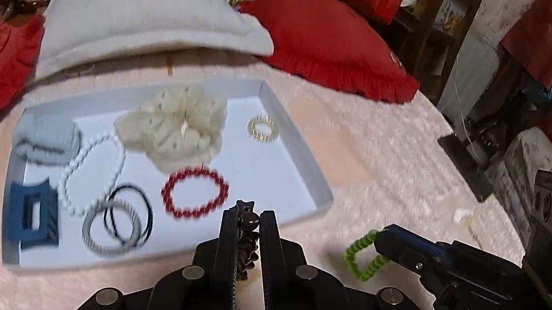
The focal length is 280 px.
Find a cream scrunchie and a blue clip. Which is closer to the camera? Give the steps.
Cream scrunchie: pixel (178, 126), depth ≈ 29.7 cm
Blue clip: pixel (22, 197), depth ≈ 20.3 cm
Comparison: 20.3 < 29.7
Closer: blue clip
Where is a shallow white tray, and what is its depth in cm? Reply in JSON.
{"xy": [278, 175], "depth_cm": 32.2}
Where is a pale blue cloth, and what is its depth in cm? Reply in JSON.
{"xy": [42, 141], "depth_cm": 23.3}
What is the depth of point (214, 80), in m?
0.361
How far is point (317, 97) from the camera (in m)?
0.430
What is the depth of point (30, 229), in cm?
19.3
